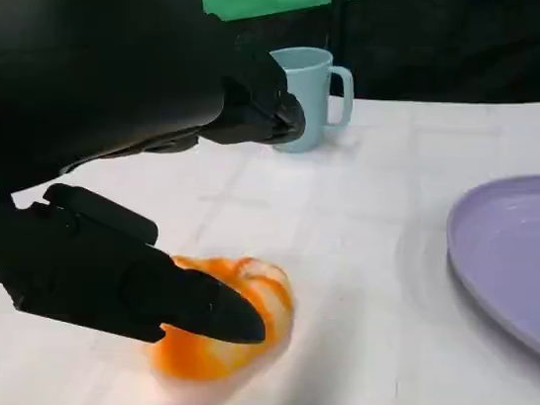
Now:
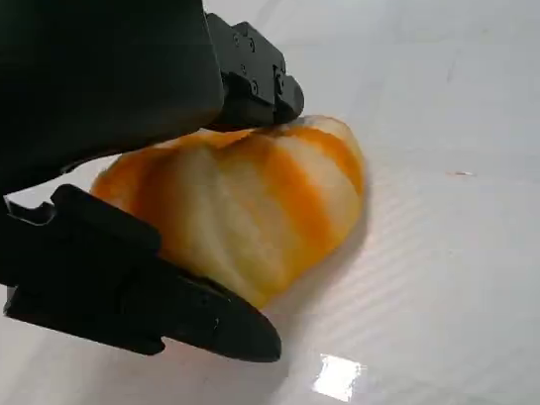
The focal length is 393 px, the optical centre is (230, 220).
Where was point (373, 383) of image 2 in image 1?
[288, 404]
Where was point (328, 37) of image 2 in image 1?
[272, 198]
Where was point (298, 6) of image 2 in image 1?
[254, 171]
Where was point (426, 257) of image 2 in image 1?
[319, 341]
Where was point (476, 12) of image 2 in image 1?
[355, 200]
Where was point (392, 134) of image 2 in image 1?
[306, 269]
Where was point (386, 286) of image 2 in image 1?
[298, 355]
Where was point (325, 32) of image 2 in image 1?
[270, 194]
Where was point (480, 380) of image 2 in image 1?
[339, 402]
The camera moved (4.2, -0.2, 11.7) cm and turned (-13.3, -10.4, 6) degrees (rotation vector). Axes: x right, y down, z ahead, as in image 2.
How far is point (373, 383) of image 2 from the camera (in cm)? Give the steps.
In image 1: (288, 404)
Lens distortion: small
Without the rotation = (288, 404) rotated by (13.3, 10.4, -6) degrees = (371, 297)
Parallax in y = 297 - 383 = -86 px
Pixels from centre = 297 - 220 = 77 px
Depth = (focal length * move down - pixels from centre * move ahead) / parallax = (393 * (-0.2) - 77 * 11.7) / (-86) = (-78.6 - 900.9) / (-86) = -979.5 / (-86) = 11.4 cm
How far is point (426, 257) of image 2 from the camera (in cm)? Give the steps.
In image 1: (319, 341)
Lens distortion: small
Without the rotation = (319, 341) rotated by (13.3, 10.4, -6) degrees = (401, 237)
Parallax in x = 401 - 426 = -25 px
Pixels from centre = 401 - 230 = 171 px
Depth = (focal length * move right - pixels from centre * move ahead) / parallax = (393 * 4.2 - 171 * 11.7) / (-25) = (1650.6 - 2000.7) / (-25) = -350.1 / (-25) = 14.0 cm
